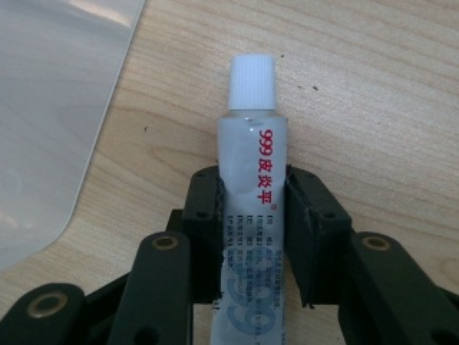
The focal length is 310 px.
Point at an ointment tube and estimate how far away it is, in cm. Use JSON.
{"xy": [253, 209], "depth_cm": 8.5}
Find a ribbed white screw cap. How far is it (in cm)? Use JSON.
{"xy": [253, 82], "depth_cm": 8.3}
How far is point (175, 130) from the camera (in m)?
0.113
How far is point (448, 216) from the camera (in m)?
0.107
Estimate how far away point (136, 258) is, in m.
0.065
